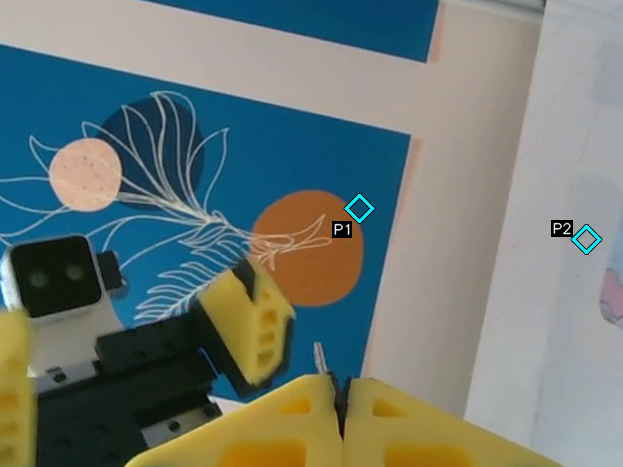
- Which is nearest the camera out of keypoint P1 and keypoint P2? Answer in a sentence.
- Of keypoint P2 and keypoint P1, the one nearer the lens is keypoint P2.
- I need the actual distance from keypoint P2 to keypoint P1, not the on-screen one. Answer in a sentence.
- The distance from keypoint P2 to keypoint P1 is 14.0 in.
